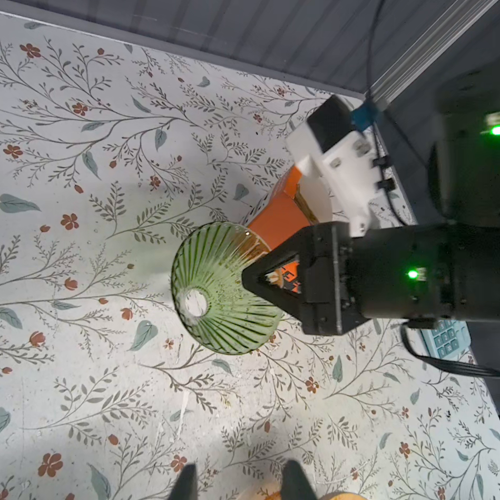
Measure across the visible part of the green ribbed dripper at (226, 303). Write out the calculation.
Real size ≈ 9.9 cm
Edge pixels: (210, 223), (237, 354)
Apparent size = √((237 − 210)² + (354 − 223)²) = 134 px
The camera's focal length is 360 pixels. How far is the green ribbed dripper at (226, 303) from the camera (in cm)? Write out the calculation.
Depth = focal length × real size / apparent size = 360 × 9.9 / 134 = 26.6 cm
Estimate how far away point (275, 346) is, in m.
0.42
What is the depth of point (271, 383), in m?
0.40
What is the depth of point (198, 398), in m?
0.35
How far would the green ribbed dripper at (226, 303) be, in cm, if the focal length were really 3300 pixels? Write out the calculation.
Depth = focal length × real size / apparent size = 3300 × 9.9 / 134 = 243.8 cm
